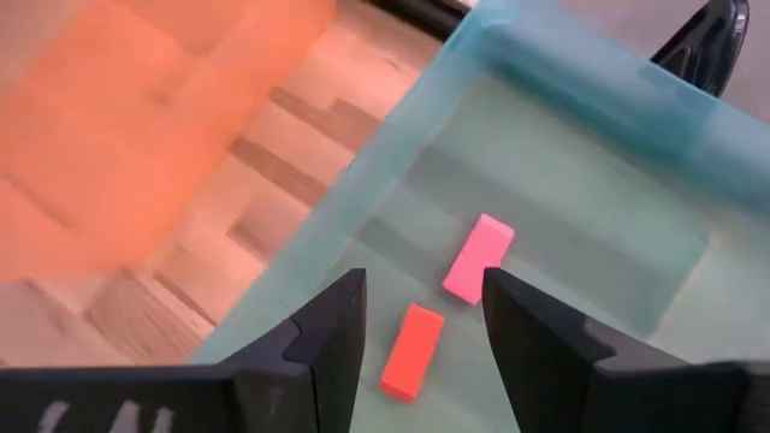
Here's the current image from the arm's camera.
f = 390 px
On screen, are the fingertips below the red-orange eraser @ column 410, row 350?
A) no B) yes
A
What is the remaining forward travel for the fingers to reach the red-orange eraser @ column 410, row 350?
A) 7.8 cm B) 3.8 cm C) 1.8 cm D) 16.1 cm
A
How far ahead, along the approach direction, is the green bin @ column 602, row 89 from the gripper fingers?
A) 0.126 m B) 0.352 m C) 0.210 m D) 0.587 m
A
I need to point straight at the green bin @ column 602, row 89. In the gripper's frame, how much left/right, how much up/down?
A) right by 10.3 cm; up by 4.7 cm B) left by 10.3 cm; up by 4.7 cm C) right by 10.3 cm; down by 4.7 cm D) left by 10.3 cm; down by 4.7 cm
A
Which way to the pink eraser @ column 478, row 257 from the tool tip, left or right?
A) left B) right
B
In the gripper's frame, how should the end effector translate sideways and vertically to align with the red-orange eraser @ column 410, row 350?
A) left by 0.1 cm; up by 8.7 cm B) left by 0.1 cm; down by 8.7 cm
B
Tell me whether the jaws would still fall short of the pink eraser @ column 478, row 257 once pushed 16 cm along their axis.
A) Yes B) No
B
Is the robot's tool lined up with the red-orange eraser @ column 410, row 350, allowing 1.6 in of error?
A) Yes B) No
B
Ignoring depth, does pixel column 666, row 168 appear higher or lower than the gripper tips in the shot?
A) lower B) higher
B
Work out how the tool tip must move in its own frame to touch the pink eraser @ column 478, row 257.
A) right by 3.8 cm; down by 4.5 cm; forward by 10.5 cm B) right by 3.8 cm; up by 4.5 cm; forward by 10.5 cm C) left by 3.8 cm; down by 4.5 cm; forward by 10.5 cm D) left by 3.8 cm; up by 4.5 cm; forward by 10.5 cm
A
